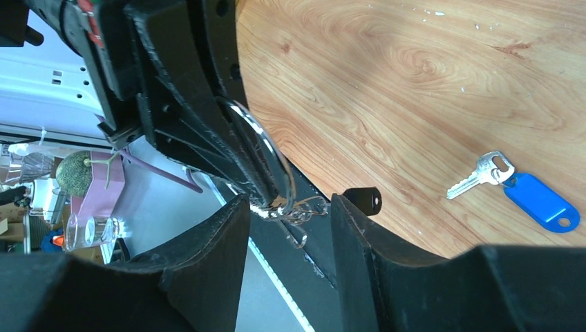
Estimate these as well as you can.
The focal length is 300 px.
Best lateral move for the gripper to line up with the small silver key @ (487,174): right.
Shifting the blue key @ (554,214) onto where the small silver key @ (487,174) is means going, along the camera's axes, 26 millimeters to the left, 26 millimeters up and 30 millimeters forward.
